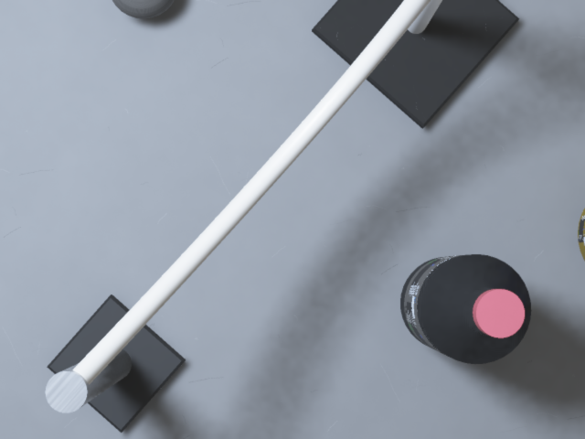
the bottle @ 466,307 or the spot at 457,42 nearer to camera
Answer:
The bottle @ 466,307
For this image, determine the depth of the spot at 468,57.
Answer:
1.25 m
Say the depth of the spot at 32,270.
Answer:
1.26 m
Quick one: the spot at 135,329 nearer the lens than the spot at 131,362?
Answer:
Yes
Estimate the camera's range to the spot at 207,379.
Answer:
1.26 m
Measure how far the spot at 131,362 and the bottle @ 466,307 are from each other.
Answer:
0.34 m
